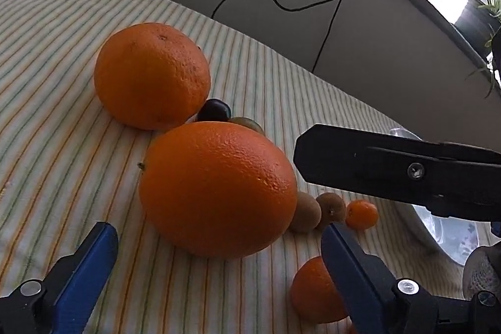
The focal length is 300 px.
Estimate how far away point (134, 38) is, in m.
0.16
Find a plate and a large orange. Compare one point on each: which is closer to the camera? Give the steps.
Plate: at (450, 235), depth ≈ 25.9 cm
Large orange: at (150, 70), depth ≈ 15.5 cm
Compare the depths: 15.5 < 25.9
Answer: large orange
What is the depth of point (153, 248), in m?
0.14
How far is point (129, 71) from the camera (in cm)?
15.4
